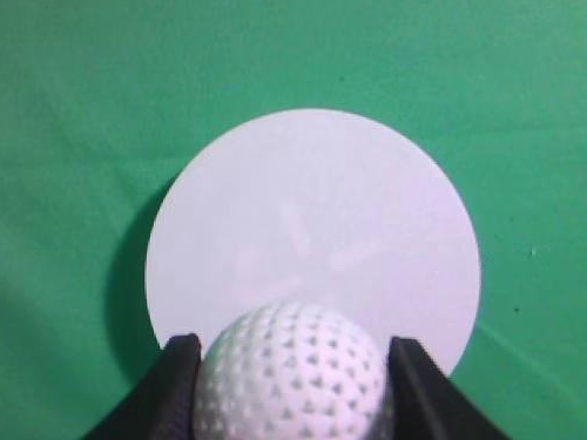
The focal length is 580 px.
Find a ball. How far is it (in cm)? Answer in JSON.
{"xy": [295, 421], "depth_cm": 9.6}
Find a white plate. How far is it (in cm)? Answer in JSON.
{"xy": [311, 232], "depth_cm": 21.7}
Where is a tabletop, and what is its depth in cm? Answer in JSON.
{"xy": [19, 146], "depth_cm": 23.7}
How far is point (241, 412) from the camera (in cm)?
9.8
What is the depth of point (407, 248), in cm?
21.5
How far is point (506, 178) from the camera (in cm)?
21.9
